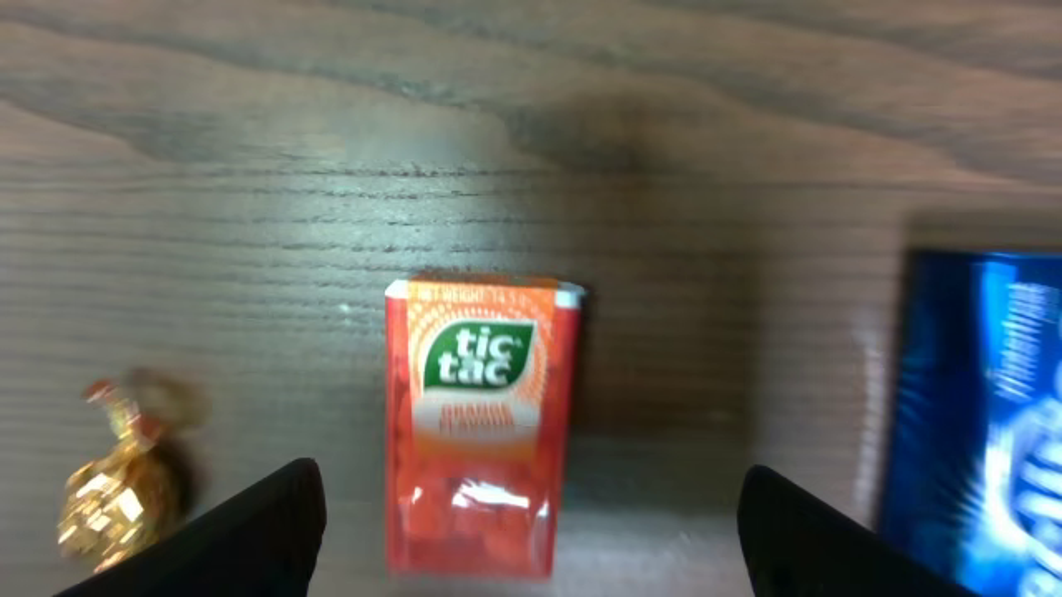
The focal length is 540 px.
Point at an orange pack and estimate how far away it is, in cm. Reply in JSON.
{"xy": [482, 329], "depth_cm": 10.4}
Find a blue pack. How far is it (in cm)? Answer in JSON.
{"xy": [971, 499], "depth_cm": 9.9}
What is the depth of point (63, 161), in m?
0.114
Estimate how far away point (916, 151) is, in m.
0.113
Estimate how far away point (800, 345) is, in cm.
12.0
